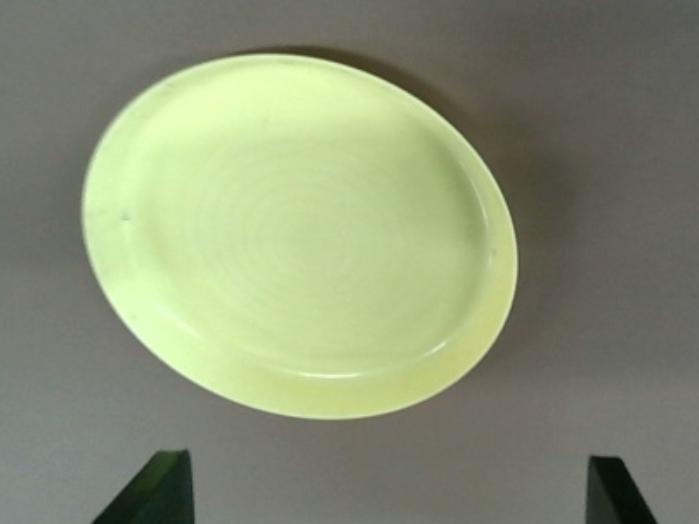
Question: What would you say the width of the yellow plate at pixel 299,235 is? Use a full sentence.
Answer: To fit around the yellow plate at pixel 299,235, the fingers should spread 18.7 cm.

